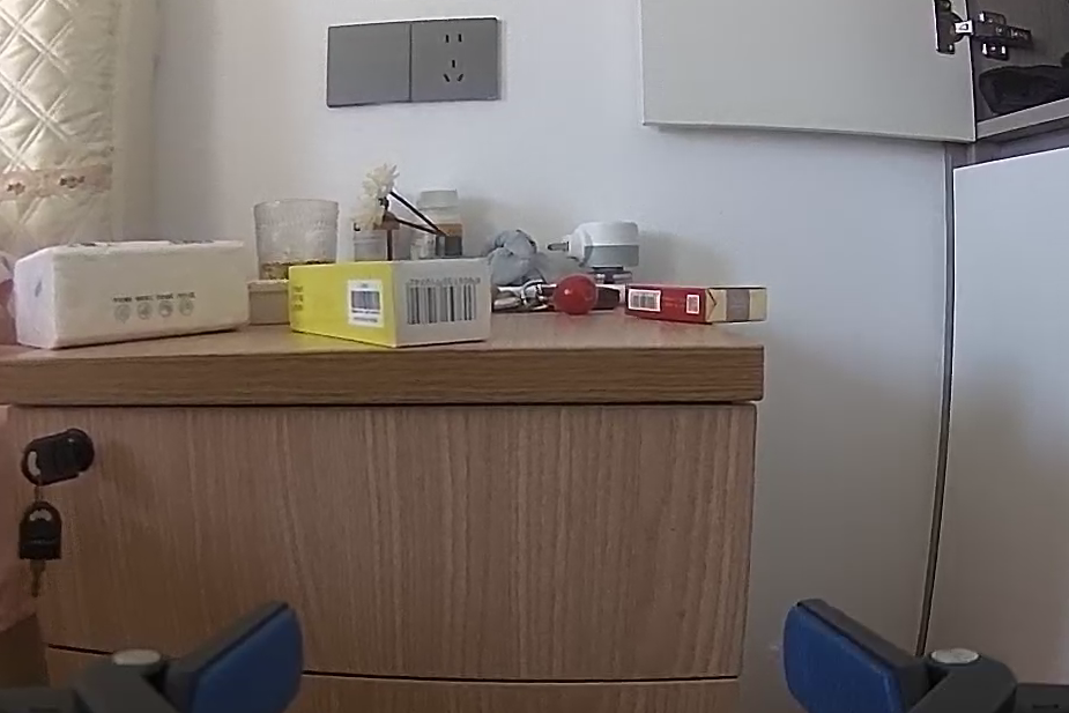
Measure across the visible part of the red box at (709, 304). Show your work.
Actual span ≈ 9.6 cm
Endpoints: (624, 301), (765, 306)
Span in the image = √((765 − 624)² + (306 − 301)²) = 141 px
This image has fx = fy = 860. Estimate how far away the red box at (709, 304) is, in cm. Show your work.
Depth = focal length × actual span / span in the image = 860 × 9.6 / 141 = 58.6 cm
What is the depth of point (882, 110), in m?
0.787
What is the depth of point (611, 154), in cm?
82.5
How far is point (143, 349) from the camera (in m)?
0.411
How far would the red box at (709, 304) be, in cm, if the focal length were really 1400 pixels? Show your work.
Depth = focal length × actual span / span in the image = 1400 × 9.6 / 141 = 95.3 cm
